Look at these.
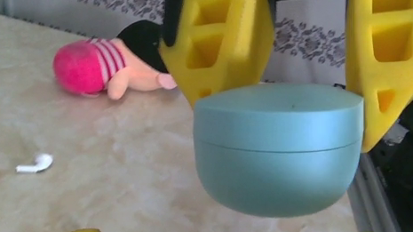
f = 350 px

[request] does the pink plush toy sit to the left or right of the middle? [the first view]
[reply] left
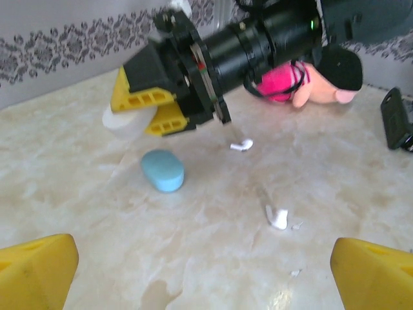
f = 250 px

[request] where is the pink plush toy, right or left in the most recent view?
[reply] right
